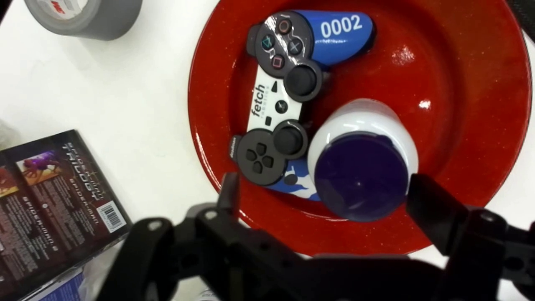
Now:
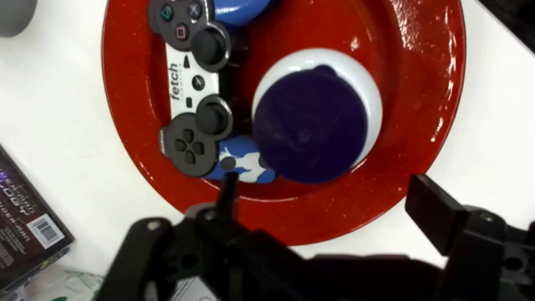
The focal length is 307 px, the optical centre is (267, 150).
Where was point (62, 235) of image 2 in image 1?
[124, 222]
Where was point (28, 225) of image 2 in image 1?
[98, 209]
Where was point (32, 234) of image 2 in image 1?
[100, 218]
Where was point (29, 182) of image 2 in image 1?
[101, 170]
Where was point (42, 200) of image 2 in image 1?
[110, 188]
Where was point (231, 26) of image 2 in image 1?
[323, 66]
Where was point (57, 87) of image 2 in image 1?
[144, 90]
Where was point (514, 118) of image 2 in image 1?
out of view
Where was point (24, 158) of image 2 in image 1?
[100, 148]
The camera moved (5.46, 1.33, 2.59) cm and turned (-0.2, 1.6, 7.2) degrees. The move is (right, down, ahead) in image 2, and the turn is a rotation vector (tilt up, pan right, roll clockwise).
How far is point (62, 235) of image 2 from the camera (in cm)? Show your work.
Match in image 1: (124, 222)
Lens distortion: small
Corrected for the turn = (124, 222) rotated by (0.2, -1.6, -7.2) degrees = (124, 240)
Shift in x = 124 - 62 = 62 px
Pixels from centre = 124 - 267 = -143 px
Depth = (focal length · move right - pixels from centre · move ahead) / shift = (307 · 5.46 - (-143) · 2.59) / 62 = (1676.22 - (-370.37)) / 62 = 2046.59 / 62 = 33.0 cm
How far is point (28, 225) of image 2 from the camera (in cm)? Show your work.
Match in image 1: (98, 209)
Lens distortion: small
Corrected for the turn = (98, 209) rotated by (0.2, -1.6, -7.2) degrees = (96, 230)
Shift in x = 96 - 28 = 68 px
Pixels from centre = 96 - 267 = -171 px
Depth = (focal length · move right - pixels from centre · move ahead) / shift = (307 · 5.46 - (-171) · 2.59) / 68 = (1676.22 - (-442.89)) / 68 = 2119.11 / 68 = 31.2 cm
